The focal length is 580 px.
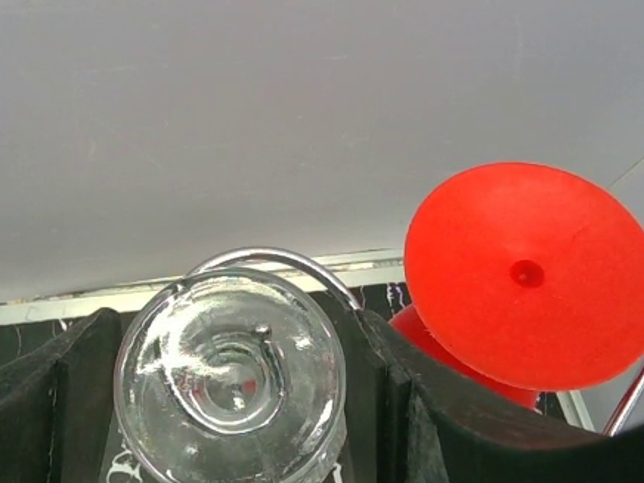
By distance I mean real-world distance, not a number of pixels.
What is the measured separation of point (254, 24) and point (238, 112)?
0.224ft

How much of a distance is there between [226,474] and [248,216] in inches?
13.96

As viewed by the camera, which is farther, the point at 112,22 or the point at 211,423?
the point at 112,22

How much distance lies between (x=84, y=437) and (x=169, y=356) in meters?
0.039

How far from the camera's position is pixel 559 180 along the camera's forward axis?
194 mm

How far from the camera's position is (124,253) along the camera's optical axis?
473 mm

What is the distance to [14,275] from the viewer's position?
1.499ft

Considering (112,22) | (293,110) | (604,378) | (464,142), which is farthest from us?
(464,142)

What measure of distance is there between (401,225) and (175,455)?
0.436 metres

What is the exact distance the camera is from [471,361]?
6.50 inches

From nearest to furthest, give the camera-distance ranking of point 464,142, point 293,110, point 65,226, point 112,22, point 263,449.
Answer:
point 263,449, point 112,22, point 293,110, point 65,226, point 464,142

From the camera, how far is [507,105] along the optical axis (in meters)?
0.429

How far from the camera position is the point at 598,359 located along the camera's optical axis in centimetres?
16.5

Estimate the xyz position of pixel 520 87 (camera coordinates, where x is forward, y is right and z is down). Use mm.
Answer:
(416, 136, -106)

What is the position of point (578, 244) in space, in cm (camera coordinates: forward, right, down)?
(18.4, 7.7, 0.1)

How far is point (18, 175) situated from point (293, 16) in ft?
0.671

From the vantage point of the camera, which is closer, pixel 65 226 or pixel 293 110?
pixel 293 110

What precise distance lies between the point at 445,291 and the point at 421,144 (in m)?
0.288

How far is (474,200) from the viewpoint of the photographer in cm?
19.2

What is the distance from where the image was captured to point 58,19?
28.0 cm

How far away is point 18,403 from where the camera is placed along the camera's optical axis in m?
0.077

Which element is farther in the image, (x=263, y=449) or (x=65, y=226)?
(x=65, y=226)

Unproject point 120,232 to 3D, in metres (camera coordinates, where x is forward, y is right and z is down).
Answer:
(0.448, -0.160, -0.007)
